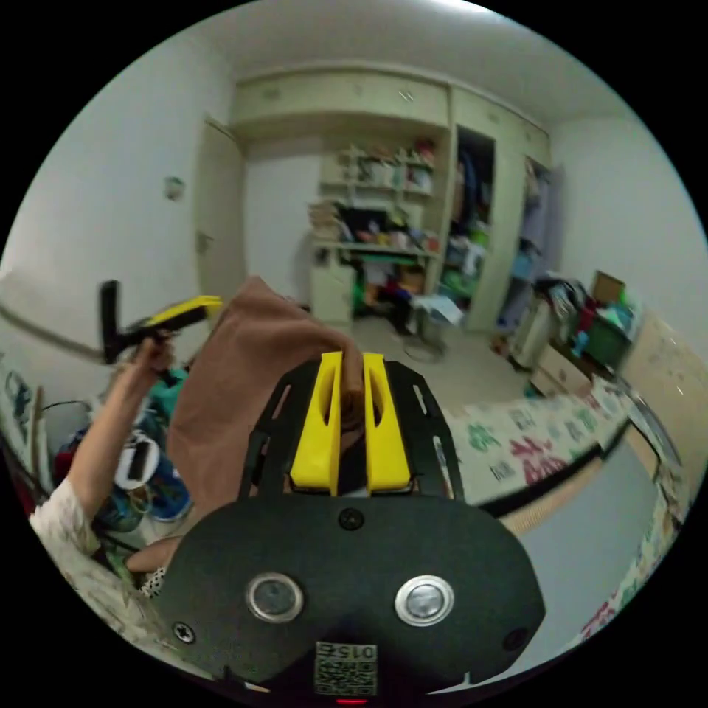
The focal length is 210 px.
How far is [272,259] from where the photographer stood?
2.802 metres

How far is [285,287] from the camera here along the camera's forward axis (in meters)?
3.052

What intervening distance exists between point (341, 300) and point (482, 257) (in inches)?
83.03

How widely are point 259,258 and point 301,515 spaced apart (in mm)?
3448

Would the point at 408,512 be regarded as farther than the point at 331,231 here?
No

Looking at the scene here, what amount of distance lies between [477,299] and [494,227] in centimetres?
108.6

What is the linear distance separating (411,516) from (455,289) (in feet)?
10.332

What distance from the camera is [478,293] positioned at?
2.632 m

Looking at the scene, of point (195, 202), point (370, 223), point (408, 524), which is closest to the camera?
point (408, 524)

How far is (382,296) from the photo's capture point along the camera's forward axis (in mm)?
2944

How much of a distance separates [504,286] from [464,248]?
0.924 metres

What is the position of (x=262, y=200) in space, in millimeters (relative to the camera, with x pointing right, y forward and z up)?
(-1279, 2314, 2286)

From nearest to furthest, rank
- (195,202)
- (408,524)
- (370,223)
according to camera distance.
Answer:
(408,524) → (195,202) → (370,223)

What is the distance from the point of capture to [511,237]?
2.135 m

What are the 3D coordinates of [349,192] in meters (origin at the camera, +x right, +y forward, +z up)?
(-0.026, 2.338, 2.330)

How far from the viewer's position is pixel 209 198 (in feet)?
5.592

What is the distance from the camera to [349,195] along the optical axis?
7.773ft

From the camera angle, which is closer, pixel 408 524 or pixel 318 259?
pixel 408 524

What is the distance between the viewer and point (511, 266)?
2387mm

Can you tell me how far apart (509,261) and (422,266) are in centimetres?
142.4

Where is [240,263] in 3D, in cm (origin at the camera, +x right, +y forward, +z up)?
(-176.0, 279.4, 150.8)

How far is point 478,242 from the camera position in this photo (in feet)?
7.698

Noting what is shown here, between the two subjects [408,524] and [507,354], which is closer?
[408,524]
